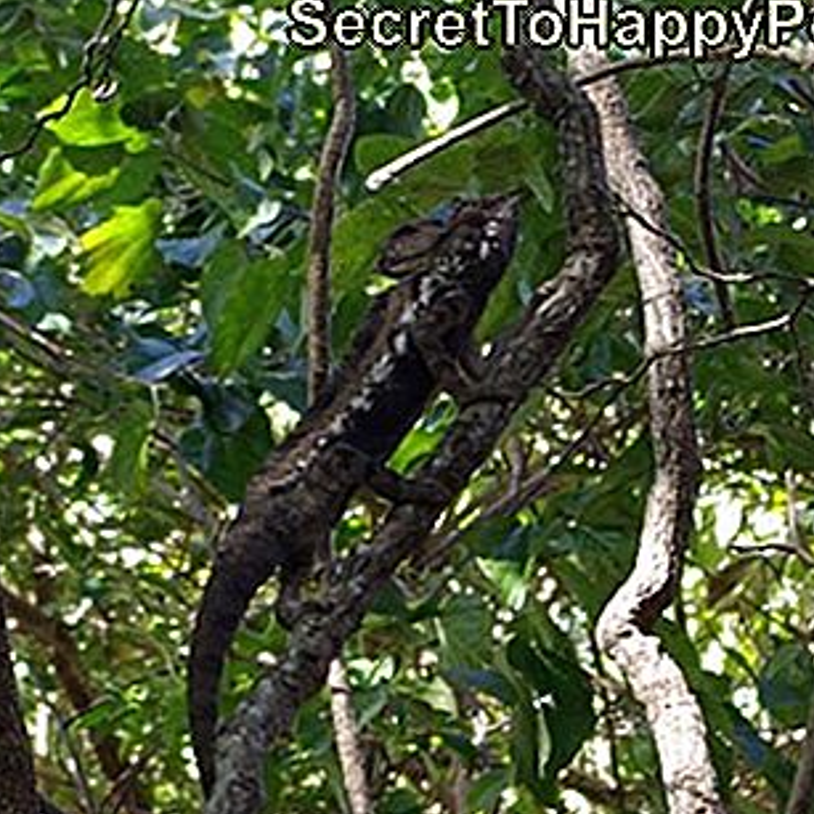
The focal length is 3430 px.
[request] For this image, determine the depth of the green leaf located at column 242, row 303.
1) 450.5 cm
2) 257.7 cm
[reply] 2
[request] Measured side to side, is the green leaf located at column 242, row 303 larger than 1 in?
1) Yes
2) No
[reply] 1
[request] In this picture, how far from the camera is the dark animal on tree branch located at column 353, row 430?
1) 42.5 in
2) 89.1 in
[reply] 2
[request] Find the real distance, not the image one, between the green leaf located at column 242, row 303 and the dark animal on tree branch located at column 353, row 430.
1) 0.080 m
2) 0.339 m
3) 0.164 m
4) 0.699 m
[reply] 2
